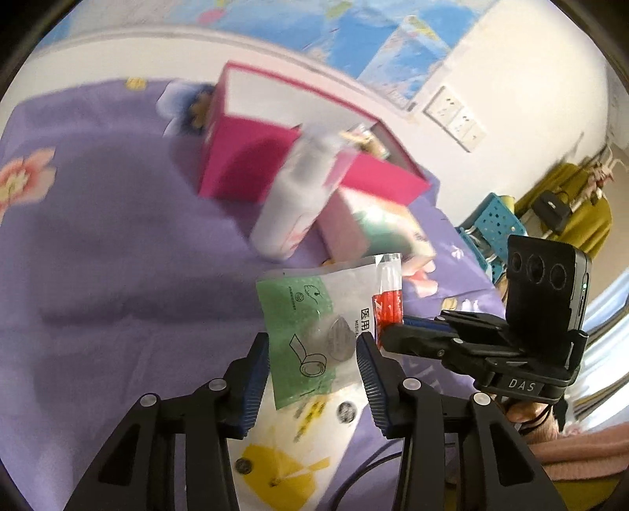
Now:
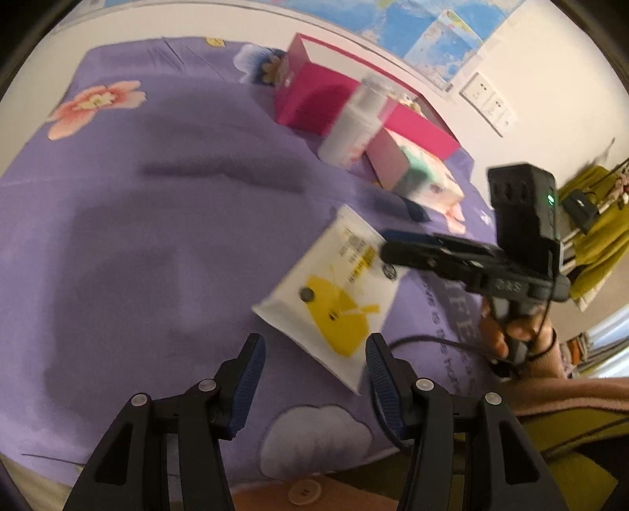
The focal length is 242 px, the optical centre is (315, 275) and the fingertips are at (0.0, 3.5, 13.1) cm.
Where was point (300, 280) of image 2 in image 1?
[236, 452]
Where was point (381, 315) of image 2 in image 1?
[333, 466]
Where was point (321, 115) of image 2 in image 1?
[254, 178]
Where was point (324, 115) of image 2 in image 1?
[258, 177]
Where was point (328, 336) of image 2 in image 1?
[270, 501]
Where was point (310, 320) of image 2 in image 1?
[248, 491]
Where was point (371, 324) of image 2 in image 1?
[319, 480]
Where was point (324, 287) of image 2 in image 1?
[263, 455]
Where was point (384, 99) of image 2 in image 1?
[330, 163]
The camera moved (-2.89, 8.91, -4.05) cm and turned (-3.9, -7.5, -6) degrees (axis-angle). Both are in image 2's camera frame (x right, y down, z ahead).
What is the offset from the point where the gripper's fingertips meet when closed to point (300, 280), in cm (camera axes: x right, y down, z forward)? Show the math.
Same point in image 1: (236, 452)
Lens distortion: too large to triangulate
Depth by eye: about 16.2 cm
Right of the camera = (x - centre x) * depth / focal length = (300 - 315) * 16.2 / 242 = -1.0 cm
Down from the camera = (y - centre y) * depth / focal length = (280 - 275) * 16.2 / 242 = 0.3 cm
From the fingertips = (right, down, depth) - fingertips = (-1.0, 0.3, 16.2) - (0.0, 3.5, 13.1) = (-1.0, -3.2, 3.1) cm
Would the fingertips close on that exact spot? no
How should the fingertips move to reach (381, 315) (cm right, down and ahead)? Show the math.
Same point in image 1: (333, 466)
Lens distortion: too large to triangulate
Depth by eye: about 17.5 cm
Right of the camera: about 5.0 cm
Down from the camera: about 3.0 cm
From the fingertips = (right, down, depth) - fingertips = (5.0, 3.0, 17.5) - (0.0, 3.5, 13.1) = (5.0, -0.5, 4.4) cm
Would the fingertips close on that exact spot? no
